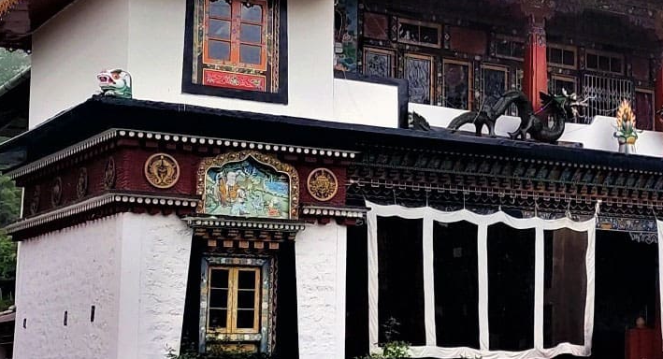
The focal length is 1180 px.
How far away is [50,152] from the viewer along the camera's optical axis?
16.1m

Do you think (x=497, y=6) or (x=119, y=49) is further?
(x=497, y=6)

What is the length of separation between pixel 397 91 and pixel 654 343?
6.20m

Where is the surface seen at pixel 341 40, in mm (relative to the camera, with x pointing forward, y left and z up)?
(16329, -150, 1914)

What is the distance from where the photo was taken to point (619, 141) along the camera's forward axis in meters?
17.4

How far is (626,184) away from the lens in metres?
17.3

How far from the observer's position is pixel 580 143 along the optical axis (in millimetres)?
17310

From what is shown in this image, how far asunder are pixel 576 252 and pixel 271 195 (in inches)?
187

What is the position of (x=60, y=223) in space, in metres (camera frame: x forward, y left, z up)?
(15.80, 3.49, -0.57)

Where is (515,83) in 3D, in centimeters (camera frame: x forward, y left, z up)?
(1825, -287, 150)

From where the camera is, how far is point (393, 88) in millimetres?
15554

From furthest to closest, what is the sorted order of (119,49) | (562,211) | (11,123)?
(11,123)
(562,211)
(119,49)

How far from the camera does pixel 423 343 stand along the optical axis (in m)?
15.5

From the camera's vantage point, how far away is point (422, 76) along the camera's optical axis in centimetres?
1750

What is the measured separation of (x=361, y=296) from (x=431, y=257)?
3.52 ft

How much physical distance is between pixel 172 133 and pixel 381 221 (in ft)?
10.5

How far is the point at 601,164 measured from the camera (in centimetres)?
1681

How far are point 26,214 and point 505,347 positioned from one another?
7.10 metres

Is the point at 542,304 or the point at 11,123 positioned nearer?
the point at 542,304

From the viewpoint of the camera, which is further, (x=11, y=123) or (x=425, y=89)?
(x=11, y=123)

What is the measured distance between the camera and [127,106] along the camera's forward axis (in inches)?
536

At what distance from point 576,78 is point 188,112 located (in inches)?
293

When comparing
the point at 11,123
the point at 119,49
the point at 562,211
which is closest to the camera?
the point at 119,49
